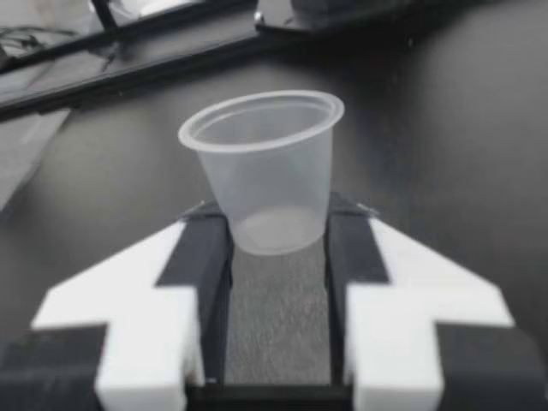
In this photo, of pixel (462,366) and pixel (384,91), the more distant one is pixel (384,91).
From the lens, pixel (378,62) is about 18 in away.
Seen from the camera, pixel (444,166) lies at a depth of 13 in.
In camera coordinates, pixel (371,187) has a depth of 13 in.
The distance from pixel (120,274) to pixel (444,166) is 11 in.
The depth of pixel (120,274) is 3 in.
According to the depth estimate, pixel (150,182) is 16 in from the camera.
